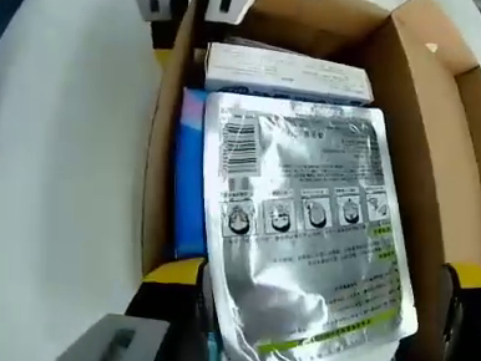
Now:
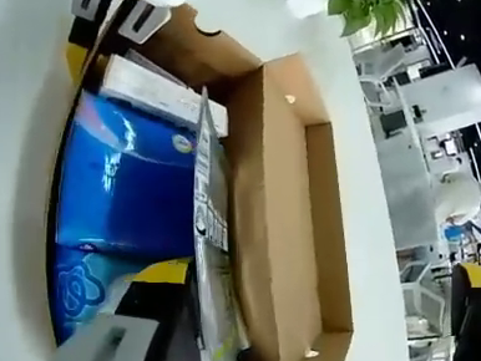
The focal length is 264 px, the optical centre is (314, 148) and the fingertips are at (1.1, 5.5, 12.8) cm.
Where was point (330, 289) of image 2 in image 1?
out of view
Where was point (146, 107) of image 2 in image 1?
[267, 89]
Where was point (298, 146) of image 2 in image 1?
[453, 98]
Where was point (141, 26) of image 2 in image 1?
[229, 5]
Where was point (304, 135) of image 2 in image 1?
[456, 85]
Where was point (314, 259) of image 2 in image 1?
out of view
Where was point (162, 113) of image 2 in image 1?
[288, 91]
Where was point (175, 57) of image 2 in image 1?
[285, 32]
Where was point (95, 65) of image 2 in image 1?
[193, 61]
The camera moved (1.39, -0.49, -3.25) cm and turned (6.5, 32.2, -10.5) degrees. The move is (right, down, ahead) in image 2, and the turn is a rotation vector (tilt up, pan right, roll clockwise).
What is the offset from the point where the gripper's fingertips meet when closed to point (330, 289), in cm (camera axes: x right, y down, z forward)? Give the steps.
Same point in image 1: out of view, so can't triangulate
Depth by eye ~ 28.8 cm
Right of the camera ~ 2.0 cm
Down from the camera ~ 17.2 cm
Offset = (right, down, depth) - fingertips = (2.0, 17.2, 28.8) - (1.1, 5.5, 12.8) = (0.9, 11.7, 16.0) cm
Would closing now pinch that exact spot? no
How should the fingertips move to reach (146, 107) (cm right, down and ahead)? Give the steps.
Same point in image 1: (267, 89)
Lens distortion: too large to triangulate
Depth by eye ~ 15.2 cm
Right of the camera ~ -11.5 cm
Down from the camera ~ -2.8 cm
Offset = (right, down, depth) - fingertips = (-11.5, -2.8, 15.2) - (1.1, 5.5, 12.8) = (-12.6, -8.3, 2.4) cm
Would closing now pinch that exact spot? no
